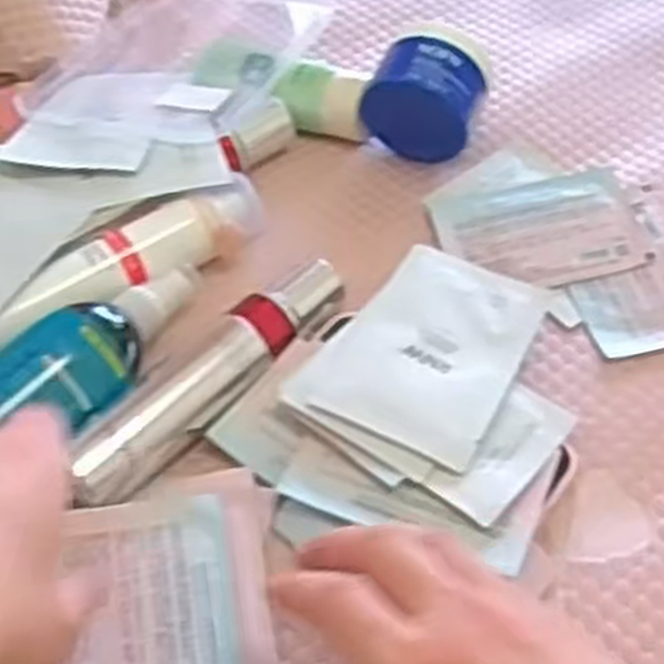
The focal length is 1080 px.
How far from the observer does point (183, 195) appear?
60.5cm

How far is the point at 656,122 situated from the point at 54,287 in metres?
0.394

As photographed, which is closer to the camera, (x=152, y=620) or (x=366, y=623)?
(x=366, y=623)

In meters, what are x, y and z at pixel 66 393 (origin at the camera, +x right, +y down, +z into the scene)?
(-0.125, 0.028, 0.525)

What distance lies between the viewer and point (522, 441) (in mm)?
525

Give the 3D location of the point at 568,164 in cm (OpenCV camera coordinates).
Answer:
(15.0, -10.7, 67.1)

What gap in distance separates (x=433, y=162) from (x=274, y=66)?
125 millimetres

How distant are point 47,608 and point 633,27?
1.983 feet

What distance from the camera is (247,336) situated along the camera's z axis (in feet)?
1.830

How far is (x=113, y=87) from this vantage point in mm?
685

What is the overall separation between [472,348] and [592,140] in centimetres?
21.1

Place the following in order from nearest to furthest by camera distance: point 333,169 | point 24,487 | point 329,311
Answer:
point 24,487 < point 329,311 < point 333,169

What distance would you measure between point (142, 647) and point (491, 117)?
40.0 cm

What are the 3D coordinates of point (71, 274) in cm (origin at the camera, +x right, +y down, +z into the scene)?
(-13.5, -3.1, 57.4)

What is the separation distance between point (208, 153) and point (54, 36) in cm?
17.7

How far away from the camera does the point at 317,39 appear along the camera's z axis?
739 millimetres

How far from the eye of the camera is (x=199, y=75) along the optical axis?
0.690m

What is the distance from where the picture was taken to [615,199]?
2.076 ft

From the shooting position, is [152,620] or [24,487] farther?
[152,620]

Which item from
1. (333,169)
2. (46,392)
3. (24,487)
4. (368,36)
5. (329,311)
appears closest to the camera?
(24,487)

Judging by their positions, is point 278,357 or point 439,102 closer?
point 278,357

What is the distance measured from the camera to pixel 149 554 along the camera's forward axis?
0.490 metres

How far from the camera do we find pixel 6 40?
28.21 inches
